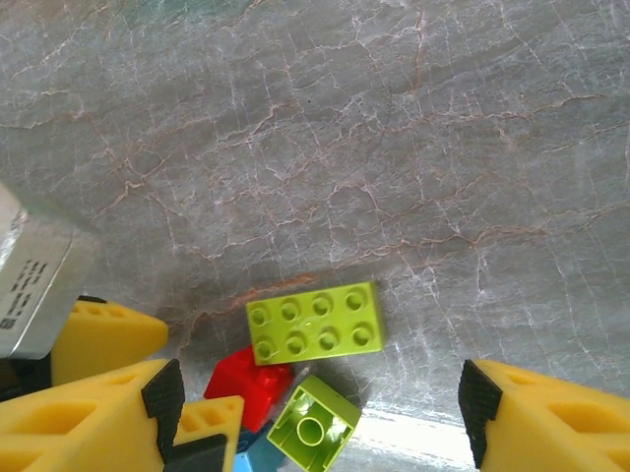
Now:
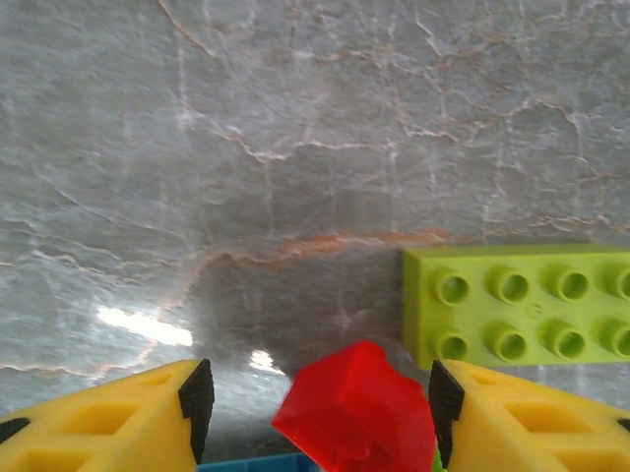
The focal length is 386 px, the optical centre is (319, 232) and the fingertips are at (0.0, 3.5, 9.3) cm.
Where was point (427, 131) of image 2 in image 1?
[286, 220]
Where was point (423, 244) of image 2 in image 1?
[300, 283]
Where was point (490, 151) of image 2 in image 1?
[323, 221]
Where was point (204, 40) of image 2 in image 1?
[176, 210]
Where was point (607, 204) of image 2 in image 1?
[404, 231]
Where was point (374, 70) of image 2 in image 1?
[252, 198]
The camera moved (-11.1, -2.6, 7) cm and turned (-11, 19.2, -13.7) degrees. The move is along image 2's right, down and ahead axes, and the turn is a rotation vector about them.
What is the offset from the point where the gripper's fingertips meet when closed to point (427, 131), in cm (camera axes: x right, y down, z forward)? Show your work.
Same point in image 1: (286, 220)
Lens distortion: small
Corrected for the turn = (286, 220) rotated by (11, -19.2, 13.7) degrees = (158, 115)
Parallax in x = 158 - 427 = -269 px
Pixels from centre = 158 - 319 = -161 px
Depth = (focal length · move right - pixels from centre · move ahead) / parallax = (386 · (-11.1) - (-161) · 7) / (-269) = (-4284.6 - (-1127)) / (-269) = -3157.6 / (-269) = 11.7 cm
Right of the camera = (x - centre x) · depth / focal length = (427 - 319) · 11.7 / 386 = 3.3 cm
Down from the camera = (y - centre y) · depth / focal length = (131 - 232) · 11.7 / 386 = -3.1 cm
Offset = (right, down, depth) - fingertips = (3.3, -3.1, 11.7) - (0.0, 3.5, 9.3) = (3.3, -6.6, 2.4) cm
Would the fingertips close on that exact spot? no
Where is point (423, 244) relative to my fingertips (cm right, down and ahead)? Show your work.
Same point in image 1: (300, 283)
Lens distortion: small
Corrected for the turn = (300, 283) rotated by (11, -19.2, 13.7) degrees = (161, 187)
Parallax in x = 161 - 423 = -262 px
Pixels from centre = 161 - 319 = -158 px
Depth = (focal length · move right - pixels from centre · move ahead) / parallax = (386 · (-11.1) - (-158) · 7) / (-262) = (-4284.6 - (-1106)) / (-262) = -3178.6 / (-262) = 12.1 cm
Right of the camera = (x - centre x) · depth / focal length = (423 - 319) · 12.1 / 386 = 3.3 cm
Down from the camera = (y - centre y) · depth / focal length = (244 - 232) · 12.1 / 386 = 0.4 cm
Offset = (right, down, depth) - fingertips = (3.3, 0.4, 12.1) - (0.0, 3.5, 9.3) = (3.3, -3.1, 2.8) cm
Would the fingertips close on that exact spot? no
